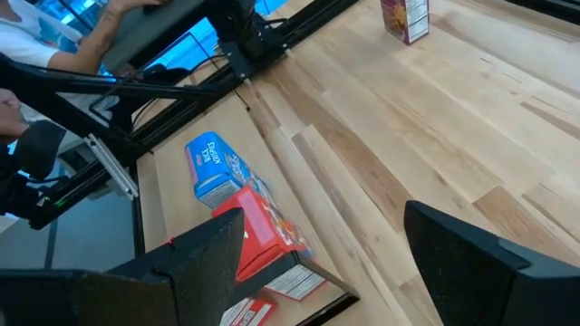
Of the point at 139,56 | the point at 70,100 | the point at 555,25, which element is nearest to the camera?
the point at 555,25

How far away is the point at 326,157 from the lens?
1.485ft

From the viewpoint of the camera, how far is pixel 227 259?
3.51 inches

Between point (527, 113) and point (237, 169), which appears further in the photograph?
point (527, 113)

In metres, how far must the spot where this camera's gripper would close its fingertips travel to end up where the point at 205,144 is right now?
0.226

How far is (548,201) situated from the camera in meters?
0.306

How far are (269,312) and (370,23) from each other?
0.539 metres

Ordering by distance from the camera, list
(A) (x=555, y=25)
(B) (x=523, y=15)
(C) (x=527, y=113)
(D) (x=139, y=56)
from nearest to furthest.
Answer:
1. (C) (x=527, y=113)
2. (A) (x=555, y=25)
3. (B) (x=523, y=15)
4. (D) (x=139, y=56)

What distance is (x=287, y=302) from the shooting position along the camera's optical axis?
1.031ft

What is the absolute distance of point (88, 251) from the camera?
1.862 metres

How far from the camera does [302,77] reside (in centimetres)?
57.3

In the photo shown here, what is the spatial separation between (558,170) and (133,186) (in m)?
0.682

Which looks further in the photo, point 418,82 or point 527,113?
point 418,82

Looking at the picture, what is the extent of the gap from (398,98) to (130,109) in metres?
0.675

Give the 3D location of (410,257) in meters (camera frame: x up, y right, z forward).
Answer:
(-0.107, 0.131, 0.333)

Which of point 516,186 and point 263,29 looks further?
point 263,29

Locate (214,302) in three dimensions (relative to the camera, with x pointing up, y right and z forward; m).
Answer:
(-0.038, -0.023, 0.081)

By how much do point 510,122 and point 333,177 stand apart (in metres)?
0.235

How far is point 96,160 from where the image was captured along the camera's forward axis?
26.74 inches

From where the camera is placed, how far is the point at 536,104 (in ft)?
1.194

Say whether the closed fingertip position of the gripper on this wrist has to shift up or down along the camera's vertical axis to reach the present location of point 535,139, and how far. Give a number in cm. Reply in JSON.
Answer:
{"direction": "up", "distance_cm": 4.8}

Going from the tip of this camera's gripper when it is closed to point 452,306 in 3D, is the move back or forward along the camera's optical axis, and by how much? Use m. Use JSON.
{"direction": "back", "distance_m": 0.032}

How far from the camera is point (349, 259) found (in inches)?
14.17

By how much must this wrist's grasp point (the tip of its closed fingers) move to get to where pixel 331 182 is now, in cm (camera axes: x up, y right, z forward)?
(-0.9, 4.1, 31.8)

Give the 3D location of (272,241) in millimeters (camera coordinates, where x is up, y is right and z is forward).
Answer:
(-59, -18, 223)

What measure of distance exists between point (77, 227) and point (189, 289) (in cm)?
252.2

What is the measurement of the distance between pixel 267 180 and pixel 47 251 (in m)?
2.437
